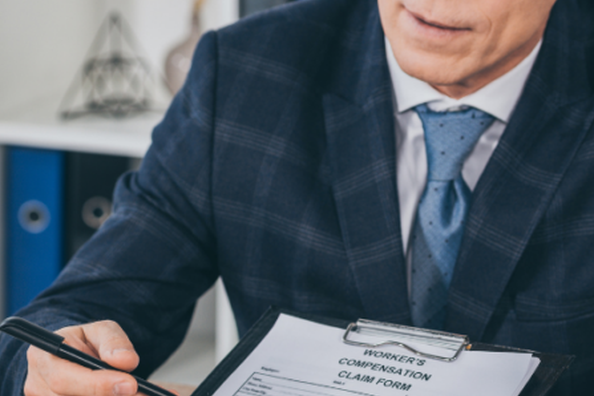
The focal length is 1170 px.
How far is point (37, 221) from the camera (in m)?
2.312
